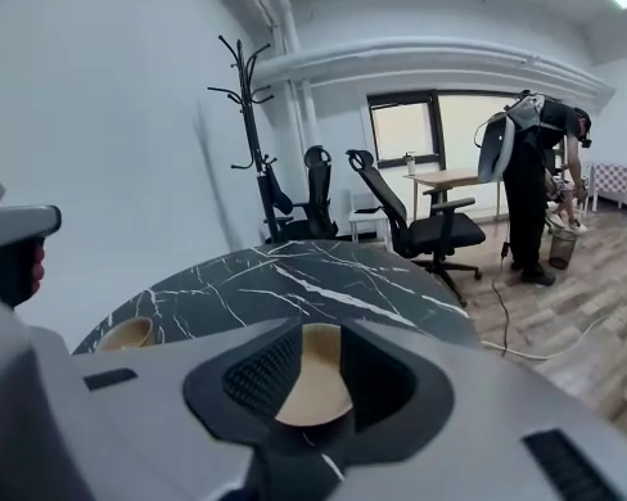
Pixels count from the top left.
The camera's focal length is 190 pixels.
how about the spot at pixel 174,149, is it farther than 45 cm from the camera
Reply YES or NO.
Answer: YES
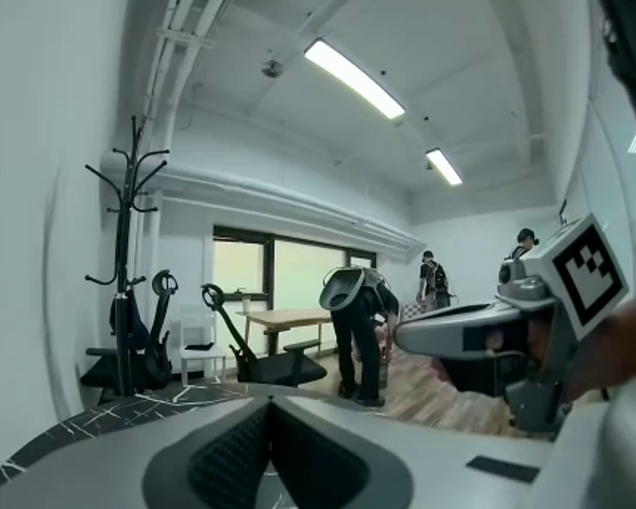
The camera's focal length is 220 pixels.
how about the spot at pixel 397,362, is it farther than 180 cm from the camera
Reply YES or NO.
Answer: YES
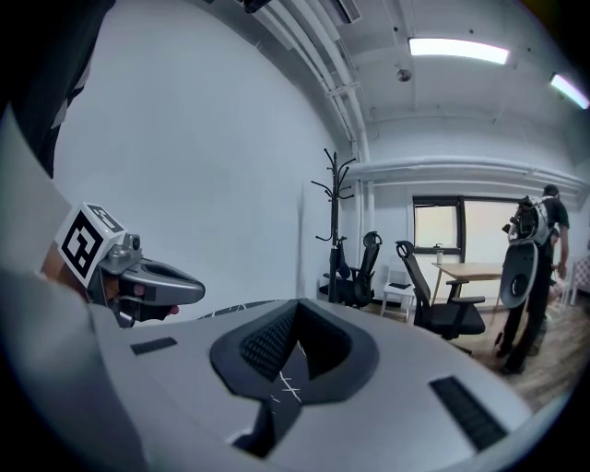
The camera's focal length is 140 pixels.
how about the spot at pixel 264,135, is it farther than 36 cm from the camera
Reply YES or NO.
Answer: YES
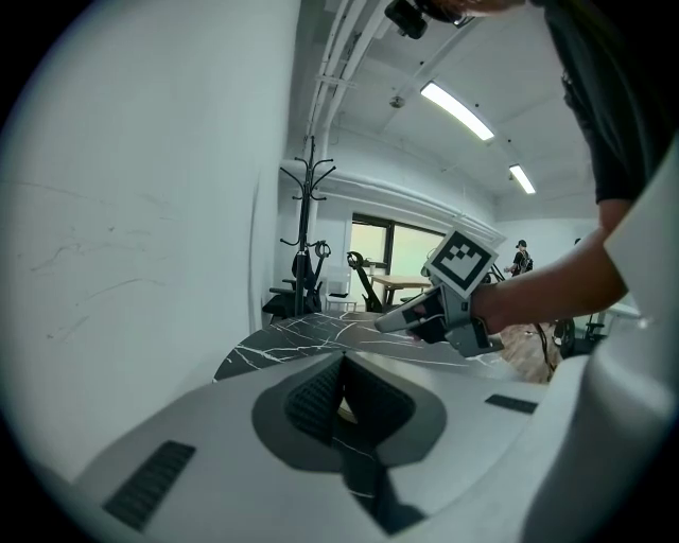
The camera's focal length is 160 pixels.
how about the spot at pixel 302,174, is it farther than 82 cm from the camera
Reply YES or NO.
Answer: YES
